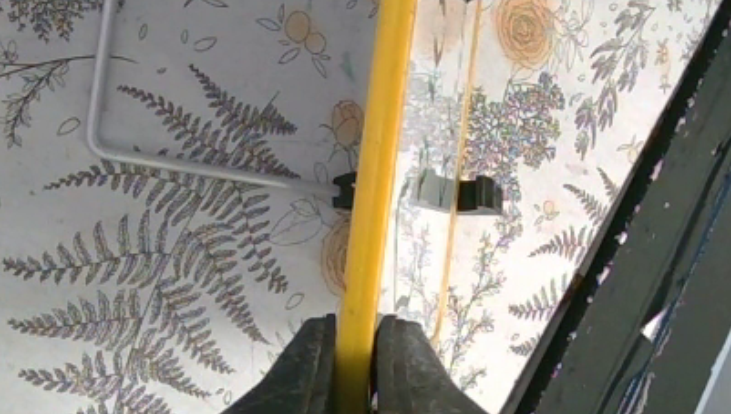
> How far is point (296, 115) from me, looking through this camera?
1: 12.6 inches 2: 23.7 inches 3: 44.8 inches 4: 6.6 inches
1
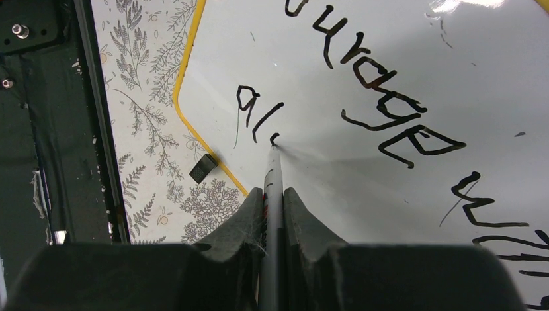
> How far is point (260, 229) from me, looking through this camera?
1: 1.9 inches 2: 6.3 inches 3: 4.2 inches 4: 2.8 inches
3
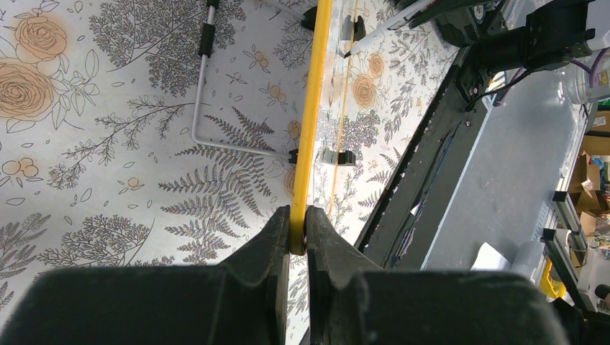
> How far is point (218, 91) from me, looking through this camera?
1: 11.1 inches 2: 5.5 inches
1
